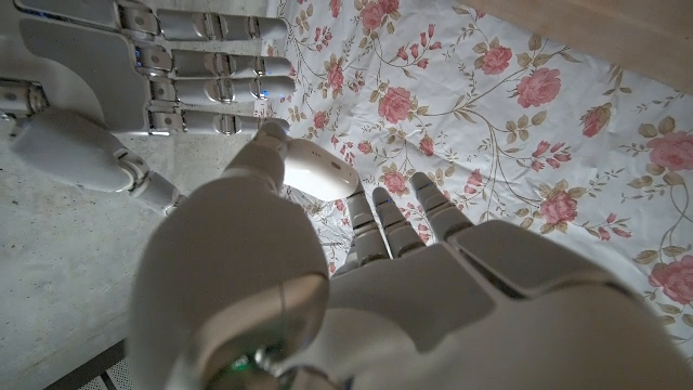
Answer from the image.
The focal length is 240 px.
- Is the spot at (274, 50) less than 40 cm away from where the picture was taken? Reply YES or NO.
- NO
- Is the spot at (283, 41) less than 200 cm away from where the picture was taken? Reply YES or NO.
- YES
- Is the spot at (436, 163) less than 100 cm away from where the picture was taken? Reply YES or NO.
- YES
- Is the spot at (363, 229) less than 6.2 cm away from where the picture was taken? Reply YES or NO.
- NO
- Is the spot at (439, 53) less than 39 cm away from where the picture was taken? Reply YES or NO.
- NO
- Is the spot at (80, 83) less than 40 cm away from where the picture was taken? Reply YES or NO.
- YES
